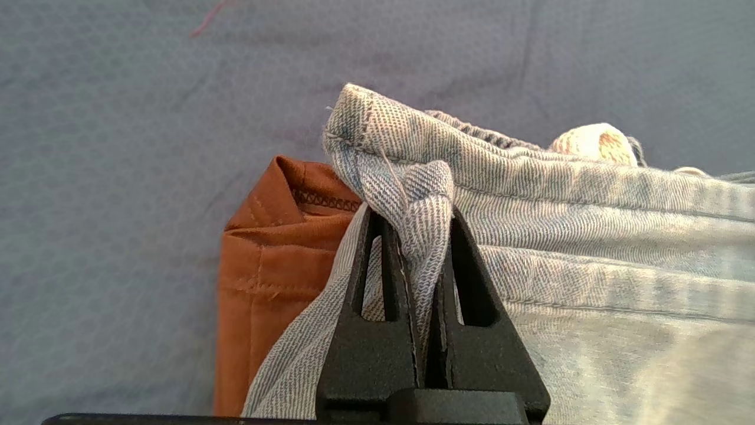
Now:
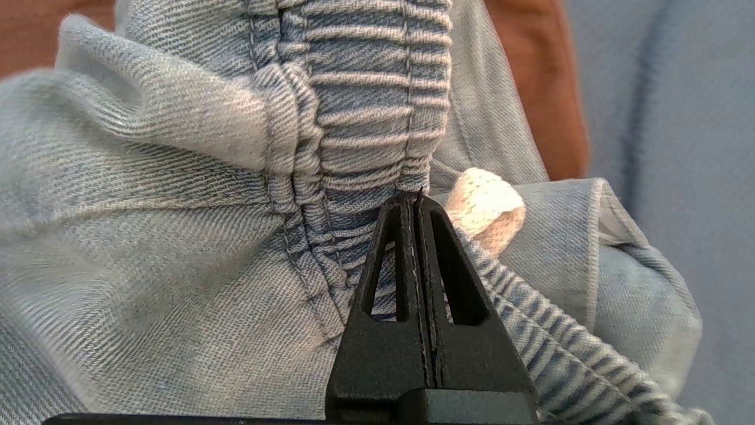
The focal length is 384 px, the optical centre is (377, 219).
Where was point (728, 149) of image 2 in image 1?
out of view
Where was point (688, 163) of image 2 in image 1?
out of view
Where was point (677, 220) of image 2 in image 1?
out of view
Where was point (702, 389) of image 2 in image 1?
out of view
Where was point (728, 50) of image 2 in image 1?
out of view
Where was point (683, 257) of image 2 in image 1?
out of view
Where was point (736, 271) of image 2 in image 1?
out of view
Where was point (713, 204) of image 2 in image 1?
out of view
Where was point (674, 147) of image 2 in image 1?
out of view
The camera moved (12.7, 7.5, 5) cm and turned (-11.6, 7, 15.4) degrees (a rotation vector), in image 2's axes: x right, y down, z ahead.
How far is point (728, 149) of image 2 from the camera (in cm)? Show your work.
In image 1: out of view, so can't triangulate
Depth by eye ≈ 27.1 cm
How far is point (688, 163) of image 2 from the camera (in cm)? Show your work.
In image 1: out of view, so can't triangulate
Depth by eye ≈ 25.7 cm
